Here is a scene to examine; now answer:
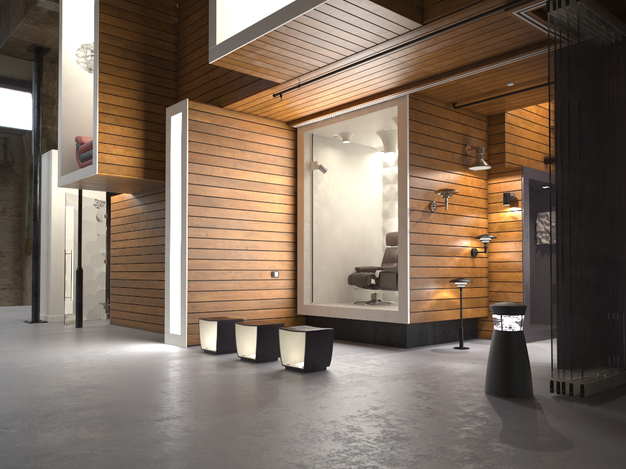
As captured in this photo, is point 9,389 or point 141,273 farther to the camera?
point 141,273

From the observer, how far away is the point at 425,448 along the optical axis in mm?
2901

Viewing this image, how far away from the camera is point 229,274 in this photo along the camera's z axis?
24.1 feet

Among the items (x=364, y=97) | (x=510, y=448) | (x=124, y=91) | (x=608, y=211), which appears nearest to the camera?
(x=510, y=448)

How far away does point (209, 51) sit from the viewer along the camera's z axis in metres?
5.84

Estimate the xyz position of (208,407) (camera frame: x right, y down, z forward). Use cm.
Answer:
(-71, 118, 380)

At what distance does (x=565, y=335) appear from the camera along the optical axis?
414cm

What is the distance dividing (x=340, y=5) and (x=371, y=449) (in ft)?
11.2

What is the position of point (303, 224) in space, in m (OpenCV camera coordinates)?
(-0.14, -0.15, 8.01)

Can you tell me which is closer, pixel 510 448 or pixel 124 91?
pixel 510 448

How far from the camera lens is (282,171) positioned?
8025mm

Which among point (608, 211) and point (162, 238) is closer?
point (608, 211)

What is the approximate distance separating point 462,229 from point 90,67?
5.72 meters

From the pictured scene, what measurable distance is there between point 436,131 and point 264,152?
233 cm

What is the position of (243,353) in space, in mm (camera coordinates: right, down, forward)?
(-739, 1266, 5931)

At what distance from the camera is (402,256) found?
6623 mm

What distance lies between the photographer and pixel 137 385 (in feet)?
14.9

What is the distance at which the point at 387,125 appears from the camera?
7.72 m

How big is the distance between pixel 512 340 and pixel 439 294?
109 inches

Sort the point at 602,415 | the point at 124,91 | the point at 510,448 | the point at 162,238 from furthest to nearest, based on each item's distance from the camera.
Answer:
the point at 162,238 → the point at 124,91 → the point at 602,415 → the point at 510,448

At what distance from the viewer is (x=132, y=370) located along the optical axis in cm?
527

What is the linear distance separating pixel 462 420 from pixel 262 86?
463 centimetres

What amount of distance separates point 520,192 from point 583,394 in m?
3.90
